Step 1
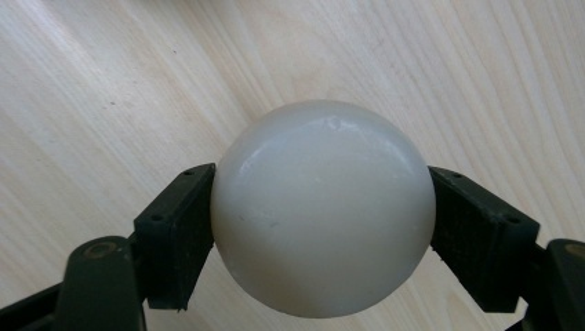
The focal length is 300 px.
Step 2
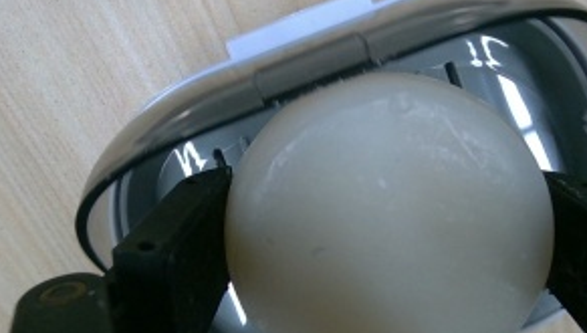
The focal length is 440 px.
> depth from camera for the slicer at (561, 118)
~127 millimetres
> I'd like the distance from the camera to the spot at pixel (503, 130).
~76 millimetres
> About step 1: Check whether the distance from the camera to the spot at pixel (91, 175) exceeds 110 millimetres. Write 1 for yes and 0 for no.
1
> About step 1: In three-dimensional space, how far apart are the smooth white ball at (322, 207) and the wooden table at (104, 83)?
~143 millimetres
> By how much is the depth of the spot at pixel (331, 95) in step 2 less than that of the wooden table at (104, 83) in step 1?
79 millimetres
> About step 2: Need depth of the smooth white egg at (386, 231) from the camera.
~77 millimetres
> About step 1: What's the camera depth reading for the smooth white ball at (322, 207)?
~79 millimetres
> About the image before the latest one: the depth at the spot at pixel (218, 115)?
~168 millimetres
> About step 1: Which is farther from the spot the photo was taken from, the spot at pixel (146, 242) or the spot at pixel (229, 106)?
the spot at pixel (229, 106)
